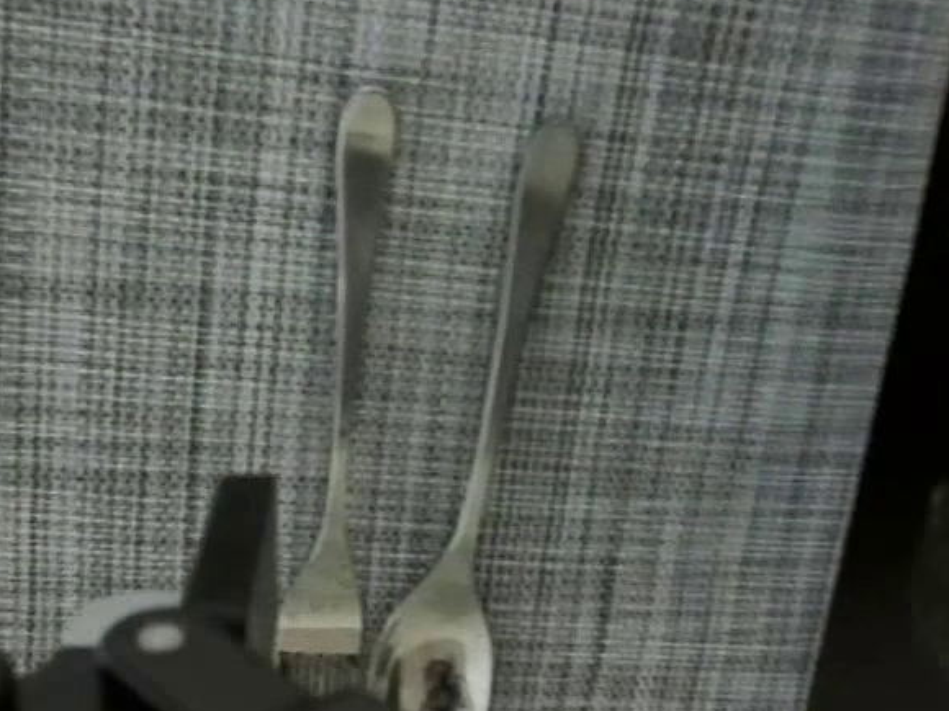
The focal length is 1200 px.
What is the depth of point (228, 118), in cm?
27.7
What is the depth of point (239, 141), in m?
0.279
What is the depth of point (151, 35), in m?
0.269
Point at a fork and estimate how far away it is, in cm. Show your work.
Position in the image: (321, 603)
Edge pixels: (317, 652), (357, 93)
Size in pixels = √((357 − 317)² + (652 − 93)²) = 560 px
Real size ≈ 14.1 cm
Distance from the camera = focal length × real size ÷ size in pixels = 1200 × 14.1 ÷ 560 = 30.2 cm
